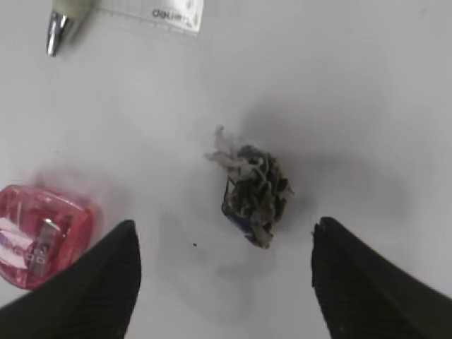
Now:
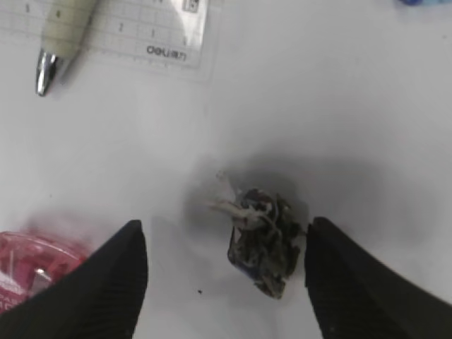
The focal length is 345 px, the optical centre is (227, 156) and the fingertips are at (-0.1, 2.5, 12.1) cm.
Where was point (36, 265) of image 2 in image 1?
[44, 215]
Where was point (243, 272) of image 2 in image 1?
[235, 224]
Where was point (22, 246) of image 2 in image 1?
[30, 198]
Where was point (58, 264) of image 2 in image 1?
[65, 215]
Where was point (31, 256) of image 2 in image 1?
[38, 207]
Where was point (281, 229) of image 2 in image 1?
[271, 181]
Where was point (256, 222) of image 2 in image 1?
[249, 172]
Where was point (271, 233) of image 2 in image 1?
[262, 184]
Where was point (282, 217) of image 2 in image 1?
[272, 171]
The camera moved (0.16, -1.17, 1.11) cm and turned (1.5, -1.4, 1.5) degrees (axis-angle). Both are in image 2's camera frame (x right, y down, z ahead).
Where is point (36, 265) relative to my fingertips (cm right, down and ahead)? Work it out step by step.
Match in image 1: (44, 215)
Lens distortion: small
Without the rotation = (44, 215) rotated by (-1.5, 1.4, -1.5) degrees = (55, 228)
Shift in y = 228 - 265 = -37 px
Pixels from centre = 228 - 156 = 72 px
Depth = (focal length * move down - pixels from centre * move ahead) / shift = (345 * (-1.17) - 72 * 1.11) / (-37) = (-403.65 - 79.92) / (-37) = -483.57 / (-37) = 13.1 cm
Right of the camera = (x - centre x) * depth / focal length = (36 - 227) * 13.1 / 345 = -7.3 cm
Down from the camera = (y - centre y) * depth / focal length = (265 - 156) * 13.1 / 345 = 4.1 cm
From the fingertips = (right, down, depth) - fingertips = (-7.3, 4.1, 13.1) - (-0.1, 2.5, 12.1) = (-7.2, 1.6, 1.0) cm
Would the fingertips close on that exact spot? no
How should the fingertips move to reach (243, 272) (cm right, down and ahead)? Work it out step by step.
Match in image 1: (235, 224)
Lens distortion: small
Without the rotation = (235, 224) rotated by (-1.5, 1.4, -1.5) degrees = (245, 233)
Shift in y = 233 - 272 = -39 px
Pixels from centre = 233 - 156 = 77 px
Depth = (focal length * move down - pixels from centre * move ahead) / shift = (345 * (-1.17) - 77 * 1.11) / (-39) = (-403.65 - 85.47) / (-39) = -489.12 / (-39) = 12.5 cm
Right of the camera = (x - centre x) * depth / focal length = (243 - 227) * 12.5 / 345 = 0.6 cm
Down from the camera = (y - centre y) * depth / focal length = (272 - 156) * 12.5 / 345 = 4.2 cm
From the fingertips = (right, down, depth) - fingertips = (0.6, 4.2, 12.5) - (-0.1, 2.5, 12.1) = (0.7, 1.7, 0.4) cm
Would the fingertips close on that exact spot? maybe
